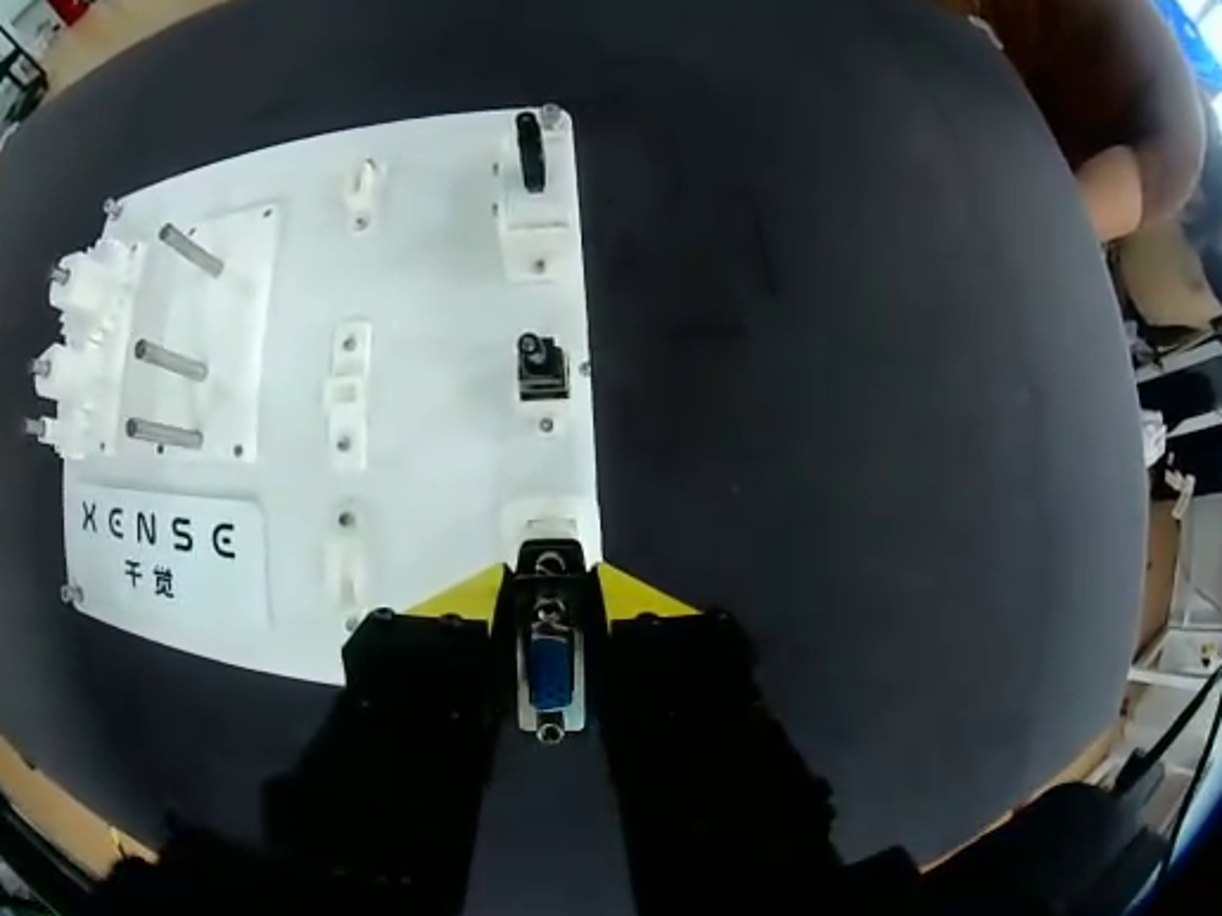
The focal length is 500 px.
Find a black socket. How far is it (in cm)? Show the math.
Pixel: (546, 364)
Opposite edges: (543, 338), (543, 399)
Apparent size = 399 - 338 = 61 px
Actual size ≈ 2.1 cm
Depth = focal length · actual size / apparent size = 500 · 2.1 / 61 = 17.2 cm
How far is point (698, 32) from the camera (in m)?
0.240
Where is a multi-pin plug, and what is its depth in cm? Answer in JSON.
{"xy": [551, 682], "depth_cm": 9.4}
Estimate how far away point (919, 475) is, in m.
0.191
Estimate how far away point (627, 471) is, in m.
0.190
